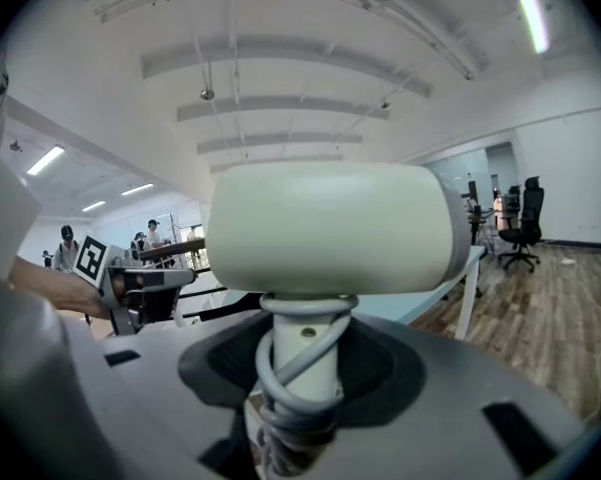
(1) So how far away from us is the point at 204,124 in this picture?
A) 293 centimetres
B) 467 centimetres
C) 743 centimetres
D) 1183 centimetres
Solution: A
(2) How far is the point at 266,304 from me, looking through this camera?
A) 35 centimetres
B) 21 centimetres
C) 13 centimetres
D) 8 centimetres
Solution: D
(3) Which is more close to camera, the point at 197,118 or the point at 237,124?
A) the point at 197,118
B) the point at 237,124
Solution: A
